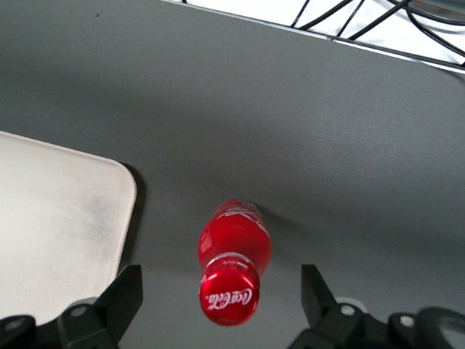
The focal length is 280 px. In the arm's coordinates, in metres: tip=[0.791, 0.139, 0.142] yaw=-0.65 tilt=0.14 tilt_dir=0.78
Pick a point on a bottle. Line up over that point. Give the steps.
Bottle: pixel (235, 243)
Spot straight below the gripper: (218, 271)
Gap right in the image ≈ 0.010 m
Gap up in the image ≈ 0.014 m
Image right, in the arm's axes = (cos(yaw), sin(yaw)) = (cos(-0.65), sin(-0.65)) = (0.796, -0.605)
Image up, in the arm's axes = (-sin(yaw), cos(yaw)) = (0.605, 0.796)
Move = gap right × image right + gap up × image up = 0.010 × (0.796, -0.605) + 0.014 × (0.605, 0.796) = (0.016, 0.005) m
New position = tip + move = (0.791, 0.139) + (0.016, 0.005) = (0.807, 0.144) m
Length of the move = √(0.016² + 0.005²) = 0.017 m
Lined up before the move (within 0.02 m)? 0.017 < 0.02, so yes
